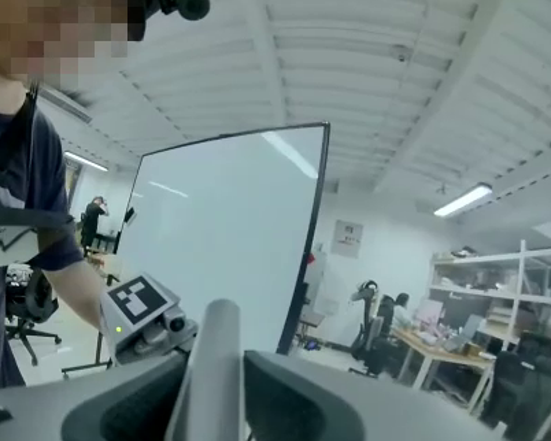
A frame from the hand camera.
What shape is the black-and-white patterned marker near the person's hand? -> Square.
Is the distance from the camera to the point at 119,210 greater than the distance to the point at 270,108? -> Yes.
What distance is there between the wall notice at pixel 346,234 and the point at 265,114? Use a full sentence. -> The Euclidean distance from the wall notice at pixel 346,234 to the point at 265,114 measures 7.8 ft.
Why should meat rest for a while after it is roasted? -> Resting lets the juices settle back through the meat, so less runs out when it is carved.
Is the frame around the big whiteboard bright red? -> No, it's black.
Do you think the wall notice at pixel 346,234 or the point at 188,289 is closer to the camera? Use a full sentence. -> Between the point at 188,289 and the wall notice at pixel 346,234, the nearer to the camera turns out to be the point at 188,289.
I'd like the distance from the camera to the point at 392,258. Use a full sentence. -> From where the picture was taken, the point at 392,258 is about 11.7 ft away.
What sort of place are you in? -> It looks like an indoor workshop or office with desks, shelves and a large whiteboard.
